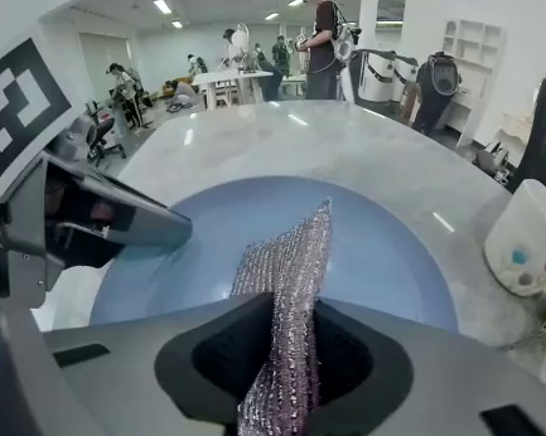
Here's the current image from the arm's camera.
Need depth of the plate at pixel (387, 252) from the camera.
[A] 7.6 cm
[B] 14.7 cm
B
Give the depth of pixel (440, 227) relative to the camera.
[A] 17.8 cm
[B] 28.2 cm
A
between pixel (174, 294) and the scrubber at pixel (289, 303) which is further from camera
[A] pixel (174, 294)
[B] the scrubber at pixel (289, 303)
A
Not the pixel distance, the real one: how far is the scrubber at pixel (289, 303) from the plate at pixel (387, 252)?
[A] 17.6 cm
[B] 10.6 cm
B
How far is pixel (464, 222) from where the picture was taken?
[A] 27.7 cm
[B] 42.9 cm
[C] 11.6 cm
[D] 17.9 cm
D
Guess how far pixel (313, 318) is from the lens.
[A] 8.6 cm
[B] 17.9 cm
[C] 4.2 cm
A
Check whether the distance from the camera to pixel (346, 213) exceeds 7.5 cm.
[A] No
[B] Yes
B
